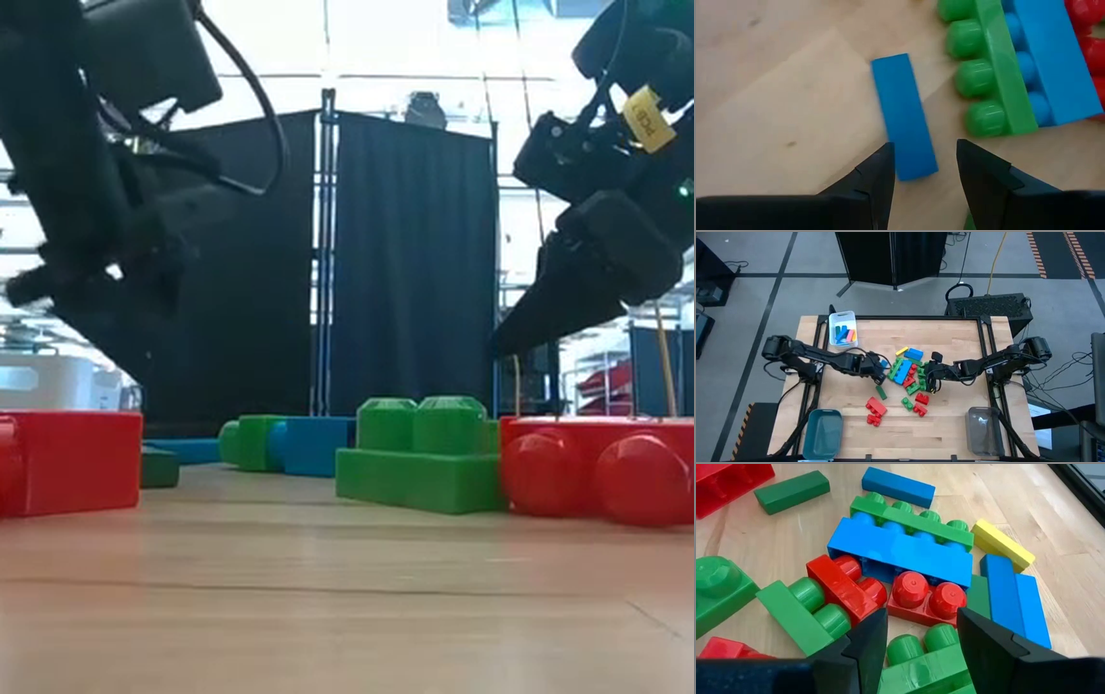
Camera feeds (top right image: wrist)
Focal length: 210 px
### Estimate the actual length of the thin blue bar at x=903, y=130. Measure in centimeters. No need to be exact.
Roughly 9 centimeters at its longest.

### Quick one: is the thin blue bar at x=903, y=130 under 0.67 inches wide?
no

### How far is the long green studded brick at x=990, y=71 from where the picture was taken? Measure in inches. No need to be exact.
6 inches, roughly.

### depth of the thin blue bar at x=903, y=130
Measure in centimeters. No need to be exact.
Roughly 15 centimeters from the viewpoint.

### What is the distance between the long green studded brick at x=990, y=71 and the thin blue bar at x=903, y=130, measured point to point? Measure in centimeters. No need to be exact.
Roughly 7 centimeters in a straight line.

